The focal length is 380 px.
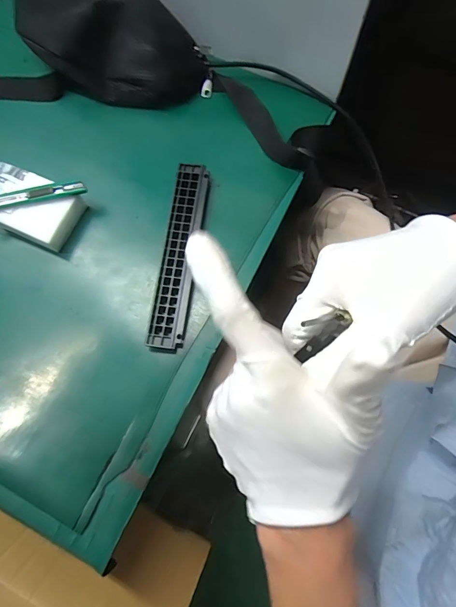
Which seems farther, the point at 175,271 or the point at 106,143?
the point at 106,143

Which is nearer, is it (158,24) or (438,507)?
(438,507)

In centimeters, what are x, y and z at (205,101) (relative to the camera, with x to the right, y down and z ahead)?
(-3.1, -27.1, 51.5)

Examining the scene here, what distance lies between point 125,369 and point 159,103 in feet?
1.16

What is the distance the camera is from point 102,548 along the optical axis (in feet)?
1.28

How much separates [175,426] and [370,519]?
21.1 centimetres

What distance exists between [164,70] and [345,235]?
32.7cm

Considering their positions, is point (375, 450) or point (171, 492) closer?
point (375, 450)

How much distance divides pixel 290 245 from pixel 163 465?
43.2cm

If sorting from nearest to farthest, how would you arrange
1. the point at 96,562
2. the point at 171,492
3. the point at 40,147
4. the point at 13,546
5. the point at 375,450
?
the point at 375,450, the point at 96,562, the point at 13,546, the point at 40,147, the point at 171,492

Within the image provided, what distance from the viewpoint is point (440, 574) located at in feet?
0.68

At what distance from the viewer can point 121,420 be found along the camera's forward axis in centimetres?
41.6

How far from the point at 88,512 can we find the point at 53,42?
552 mm

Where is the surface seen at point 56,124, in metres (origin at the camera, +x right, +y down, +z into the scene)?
(-0.236, -0.247, 0.530)

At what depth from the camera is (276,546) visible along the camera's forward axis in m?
0.21

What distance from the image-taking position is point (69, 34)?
1.550 ft

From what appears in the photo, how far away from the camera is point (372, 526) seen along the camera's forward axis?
0.29m

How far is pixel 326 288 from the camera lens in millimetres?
217

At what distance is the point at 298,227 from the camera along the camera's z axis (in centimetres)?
61.4

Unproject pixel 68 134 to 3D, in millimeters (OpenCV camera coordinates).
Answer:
(-217, -231, 524)

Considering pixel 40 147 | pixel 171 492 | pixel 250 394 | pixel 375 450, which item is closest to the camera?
pixel 250 394

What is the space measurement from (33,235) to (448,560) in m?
0.48

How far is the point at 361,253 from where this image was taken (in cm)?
22.3
